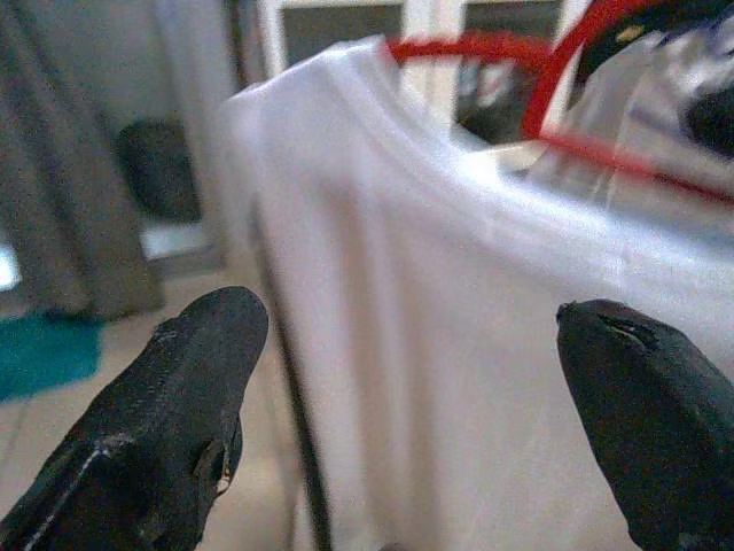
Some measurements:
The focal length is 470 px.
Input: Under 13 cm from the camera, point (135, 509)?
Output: yes
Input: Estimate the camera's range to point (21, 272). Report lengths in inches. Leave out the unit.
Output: 42.7
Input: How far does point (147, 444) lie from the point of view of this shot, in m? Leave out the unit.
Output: 0.058
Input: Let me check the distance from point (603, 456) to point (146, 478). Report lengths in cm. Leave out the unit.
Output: 7.4
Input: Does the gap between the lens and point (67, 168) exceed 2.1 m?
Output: no
